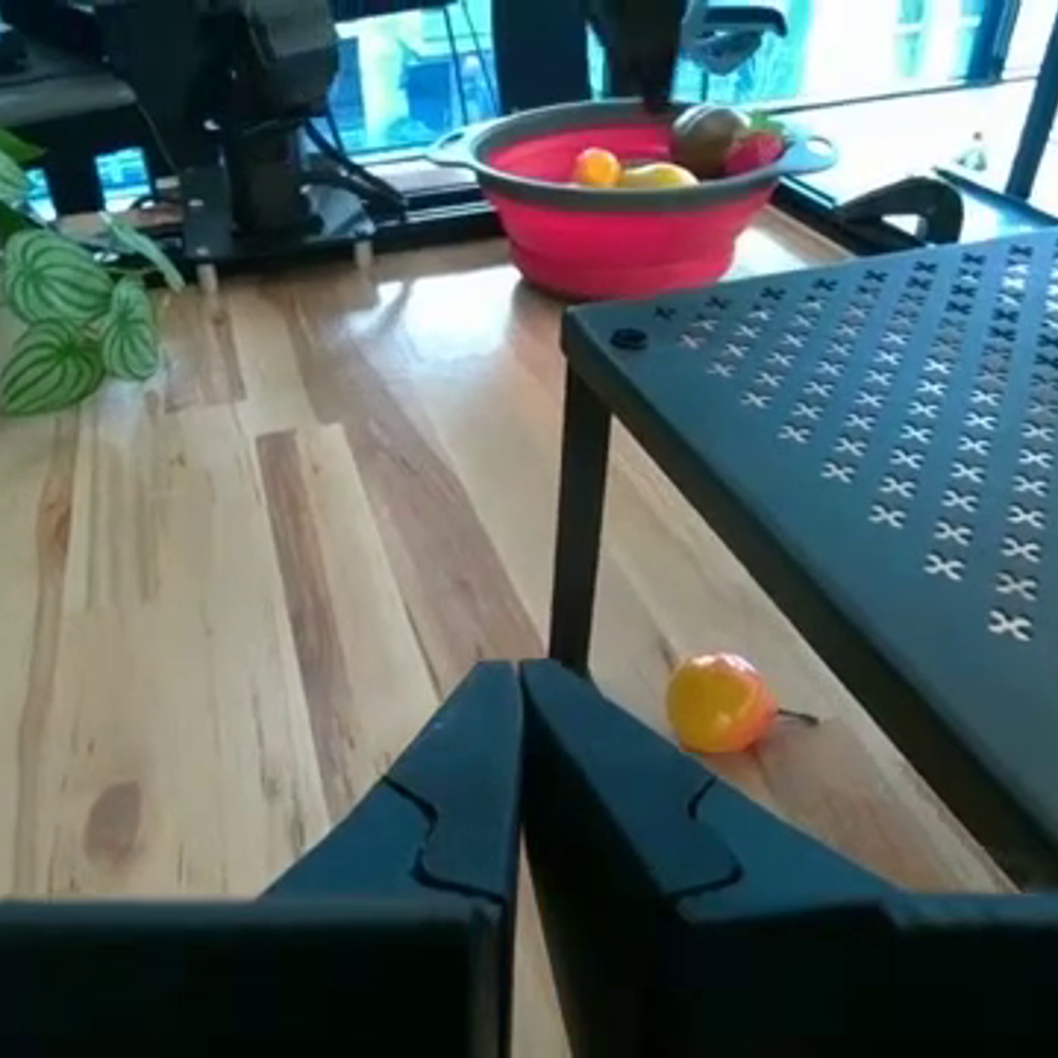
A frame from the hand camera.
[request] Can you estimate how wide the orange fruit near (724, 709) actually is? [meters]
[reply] 0.032 m
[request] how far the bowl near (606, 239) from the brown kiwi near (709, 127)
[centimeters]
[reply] 11.2 cm
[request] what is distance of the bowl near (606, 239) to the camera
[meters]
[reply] 0.536 m
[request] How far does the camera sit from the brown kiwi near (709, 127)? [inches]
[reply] 22.6 in
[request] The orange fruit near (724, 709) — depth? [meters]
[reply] 0.292 m
